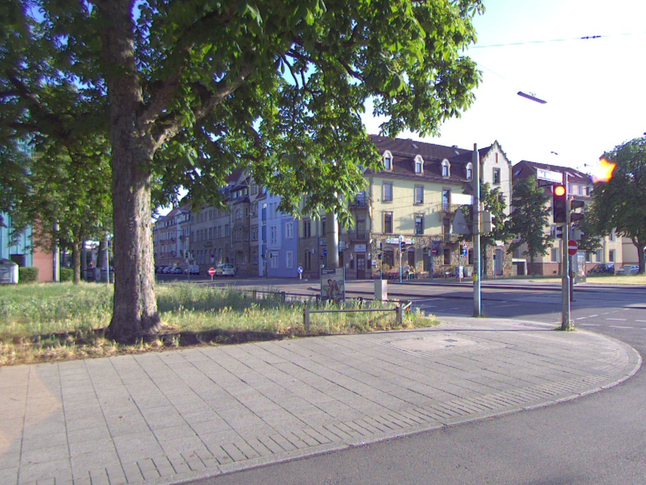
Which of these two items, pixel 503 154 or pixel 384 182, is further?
pixel 503 154

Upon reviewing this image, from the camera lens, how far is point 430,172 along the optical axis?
5976 cm

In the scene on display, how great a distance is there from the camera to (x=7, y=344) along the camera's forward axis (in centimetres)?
698

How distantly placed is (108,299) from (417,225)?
175 feet

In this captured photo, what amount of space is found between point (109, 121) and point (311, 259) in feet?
180

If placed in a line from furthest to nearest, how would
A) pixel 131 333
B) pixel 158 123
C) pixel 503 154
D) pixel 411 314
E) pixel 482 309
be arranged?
pixel 503 154 → pixel 482 309 → pixel 411 314 → pixel 158 123 → pixel 131 333

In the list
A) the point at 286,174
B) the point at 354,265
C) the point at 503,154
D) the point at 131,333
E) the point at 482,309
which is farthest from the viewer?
the point at 503,154

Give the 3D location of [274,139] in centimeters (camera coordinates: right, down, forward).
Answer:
(-115, -242, 1224)

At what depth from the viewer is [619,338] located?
29.8ft

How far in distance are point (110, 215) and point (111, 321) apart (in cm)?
158

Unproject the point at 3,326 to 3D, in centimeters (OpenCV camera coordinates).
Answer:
(-509, 130, 829)

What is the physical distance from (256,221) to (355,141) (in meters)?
68.6

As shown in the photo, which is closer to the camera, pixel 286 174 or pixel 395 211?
pixel 286 174

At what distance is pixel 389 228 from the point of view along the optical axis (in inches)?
2235

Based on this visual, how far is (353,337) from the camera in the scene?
8.25m

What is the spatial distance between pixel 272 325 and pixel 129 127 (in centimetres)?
387

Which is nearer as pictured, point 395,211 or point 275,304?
point 275,304

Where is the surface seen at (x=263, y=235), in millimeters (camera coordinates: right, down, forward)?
(-8981, -985, 76018)

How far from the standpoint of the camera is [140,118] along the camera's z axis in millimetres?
7936

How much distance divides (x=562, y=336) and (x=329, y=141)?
6013mm

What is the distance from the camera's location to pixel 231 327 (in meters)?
8.38

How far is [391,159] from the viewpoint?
190 feet

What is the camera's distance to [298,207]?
11809mm
